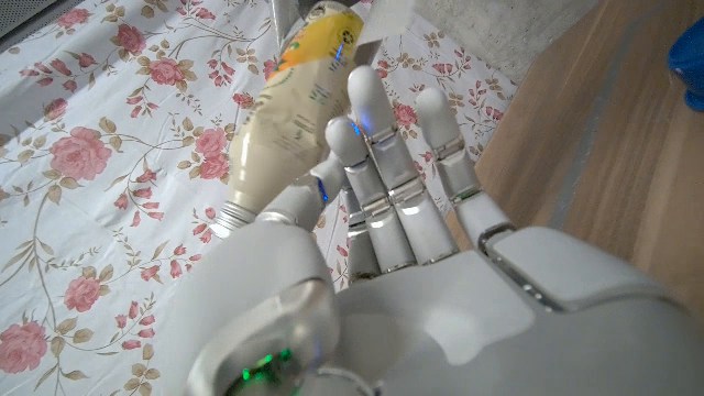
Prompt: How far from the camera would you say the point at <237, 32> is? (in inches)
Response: 21.7 in

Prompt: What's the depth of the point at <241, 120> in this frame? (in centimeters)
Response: 50.8 cm

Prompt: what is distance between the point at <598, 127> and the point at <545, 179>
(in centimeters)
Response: 7.7 cm

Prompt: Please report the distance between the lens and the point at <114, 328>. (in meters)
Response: 0.385 m

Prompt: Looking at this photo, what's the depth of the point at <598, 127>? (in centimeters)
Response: 30.1 cm

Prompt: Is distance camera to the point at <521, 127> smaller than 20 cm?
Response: nope

